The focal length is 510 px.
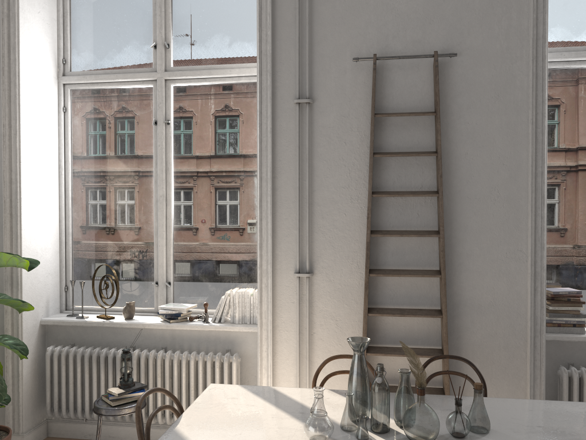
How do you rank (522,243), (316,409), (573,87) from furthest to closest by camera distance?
1. (573,87)
2. (522,243)
3. (316,409)

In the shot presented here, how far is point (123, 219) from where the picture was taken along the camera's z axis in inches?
164

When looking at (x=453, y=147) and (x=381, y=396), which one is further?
(x=453, y=147)

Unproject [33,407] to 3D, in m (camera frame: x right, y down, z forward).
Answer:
(-1.99, 1.40, 3.89)

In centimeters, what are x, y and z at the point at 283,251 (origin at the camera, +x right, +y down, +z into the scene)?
(-6, 18, 346)

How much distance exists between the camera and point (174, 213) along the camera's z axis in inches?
162

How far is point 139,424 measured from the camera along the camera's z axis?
2.24m

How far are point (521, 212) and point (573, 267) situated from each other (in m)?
0.81

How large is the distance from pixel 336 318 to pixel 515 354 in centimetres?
117

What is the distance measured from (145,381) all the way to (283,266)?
1393 mm

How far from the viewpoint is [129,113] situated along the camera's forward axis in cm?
415

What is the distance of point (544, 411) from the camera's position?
2518 millimetres

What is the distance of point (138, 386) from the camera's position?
3434 mm

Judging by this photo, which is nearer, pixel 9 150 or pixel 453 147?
pixel 453 147

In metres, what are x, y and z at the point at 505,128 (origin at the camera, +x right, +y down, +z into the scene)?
(1.35, -0.61, 3.23)

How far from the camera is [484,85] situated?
3.25 metres

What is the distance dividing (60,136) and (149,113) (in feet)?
2.54

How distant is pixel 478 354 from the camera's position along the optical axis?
3.28m

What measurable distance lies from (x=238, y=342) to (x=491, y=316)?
5.89 feet

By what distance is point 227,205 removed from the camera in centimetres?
404

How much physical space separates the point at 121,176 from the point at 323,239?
185 cm

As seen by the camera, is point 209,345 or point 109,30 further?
point 109,30

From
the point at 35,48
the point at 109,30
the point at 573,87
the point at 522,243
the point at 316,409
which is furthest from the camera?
the point at 109,30
